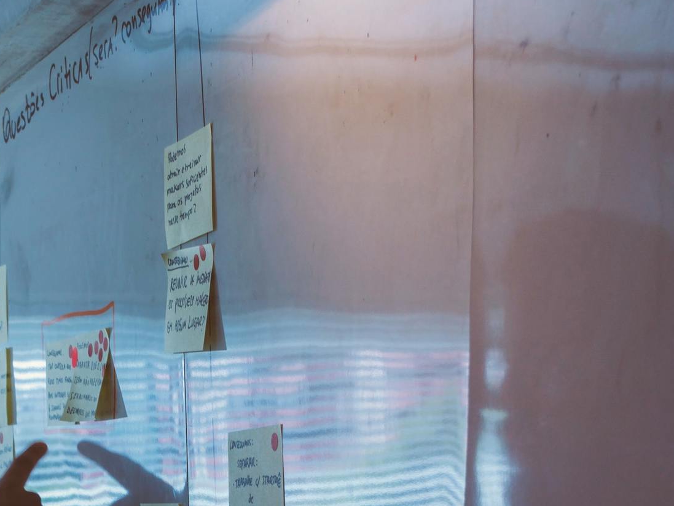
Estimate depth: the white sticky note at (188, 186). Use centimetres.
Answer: 122.5 centimetres
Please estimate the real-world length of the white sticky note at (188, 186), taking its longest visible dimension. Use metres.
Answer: 0.075 metres
